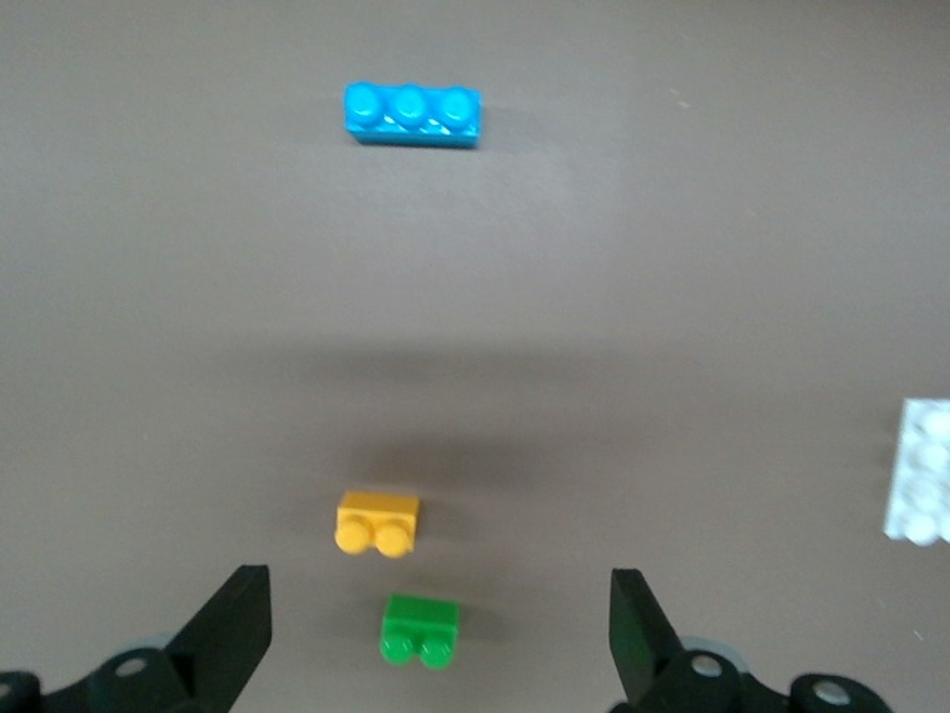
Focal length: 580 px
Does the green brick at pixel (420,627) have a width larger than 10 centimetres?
Nope.
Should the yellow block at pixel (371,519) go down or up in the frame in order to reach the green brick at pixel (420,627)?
down
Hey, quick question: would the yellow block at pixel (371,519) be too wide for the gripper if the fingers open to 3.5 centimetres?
Yep.
